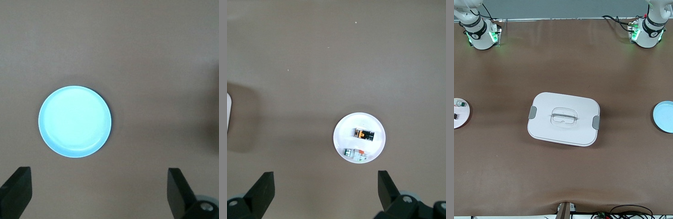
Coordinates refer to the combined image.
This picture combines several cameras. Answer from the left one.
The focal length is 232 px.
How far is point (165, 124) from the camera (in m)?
0.607
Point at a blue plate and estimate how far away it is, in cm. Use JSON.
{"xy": [75, 121], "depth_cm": 60.1}
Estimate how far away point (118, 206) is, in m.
0.624
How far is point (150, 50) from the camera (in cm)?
59.2
